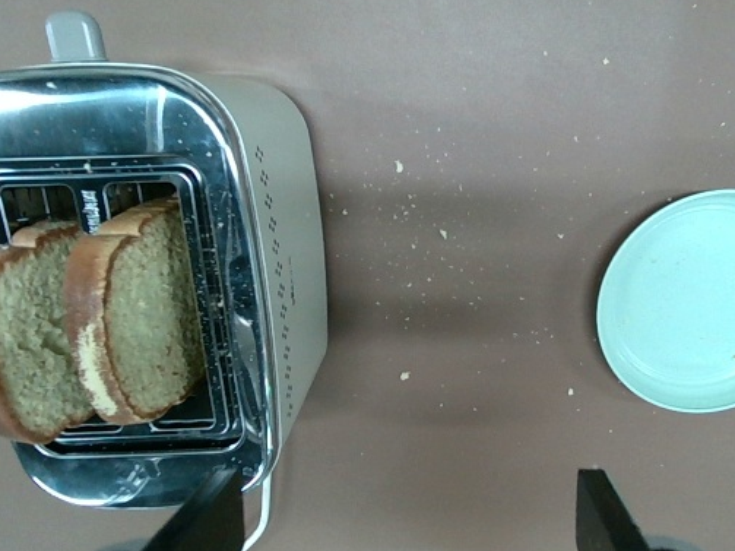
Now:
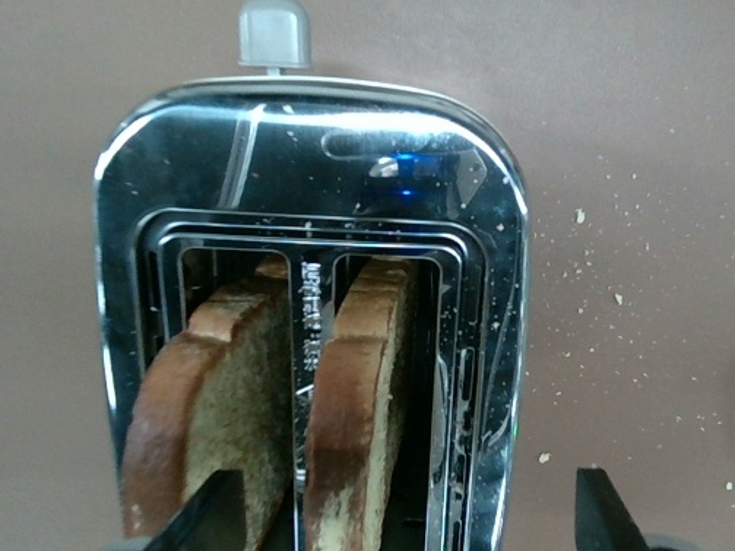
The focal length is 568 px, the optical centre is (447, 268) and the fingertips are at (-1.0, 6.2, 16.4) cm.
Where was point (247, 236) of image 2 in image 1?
[45, 175]
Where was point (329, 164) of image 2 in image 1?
[84, 120]
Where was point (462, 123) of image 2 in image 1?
[170, 84]
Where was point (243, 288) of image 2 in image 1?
[62, 218]
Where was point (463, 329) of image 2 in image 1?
[203, 231]
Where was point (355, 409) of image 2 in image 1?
[92, 273]
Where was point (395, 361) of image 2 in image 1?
[174, 264]
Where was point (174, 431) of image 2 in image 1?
out of view
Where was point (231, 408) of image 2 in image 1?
[42, 294]
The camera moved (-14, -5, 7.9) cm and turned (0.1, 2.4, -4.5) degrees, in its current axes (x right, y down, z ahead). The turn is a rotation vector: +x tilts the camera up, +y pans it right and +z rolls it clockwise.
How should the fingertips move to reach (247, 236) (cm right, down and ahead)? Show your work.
In image 1: (45, 175)
Lens distortion: small
Corrected for the turn = (45, 175) rotated by (-0.1, -2.4, 4.5) degrees = (17, 140)
Shift in x = 17 - 247 = -230 px
Pixels from centre = 17 - 447 = -430 px
Depth = (focal length × move right - pixels from centre × move ahead) / shift = (568 × (-14) - (-430) × 7.9) / (-230) = (-7952 - (-3397)) / (-230) = -4555 / (-230) = 19.8 cm
Right of the camera = (x - centre x) × depth / focal length = (247 - 447) × 19.8 / 568 = -7.0 cm
Down from the camera = (y - centre y) × depth / focal length = (236 - 268) × 19.8 / 568 = -1.1 cm
From the fingertips = (right, down, depth) - fingertips = (-7.0, -1.1, 19.8) - (-1.0, 6.2, 16.4) = (-6.0, -7.3, 3.4) cm
Is that point where the fingertips would close? no
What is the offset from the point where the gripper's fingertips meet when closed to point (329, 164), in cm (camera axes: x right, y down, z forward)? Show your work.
In image 1: (84, 120)
Lens distortion: small
Corrected for the turn = (84, 120) rotated by (-0.1, -2.4, 4.5) degrees = (63, 87)
Shift in x = 63 - 329 = -266 px
Pixels from centre = 63 - 447 = -384 px
Depth = (focal length × move right - pixels from centre × move ahead) / shift = (568 × (-14) - (-384) × 7.9) / (-266) = (-7952 - (-3033.6)) / (-266) = -4918.4 / (-266) = 18.5 cm
Right of the camera = (x - centre x) × depth / focal length = (329 - 447) × 18.5 / 568 = -3.8 cm
Down from the camera = (y - centre y) × depth / focal length = (164 - 268) × 18.5 / 568 = -3.4 cm
From the fingertips = (right, down, depth) - fingertips = (-3.8, -3.4, 18.5) - (-1.0, 6.2, 16.4) = (-2.8, -9.6, 2.1) cm
Is that point where the fingertips would close? no
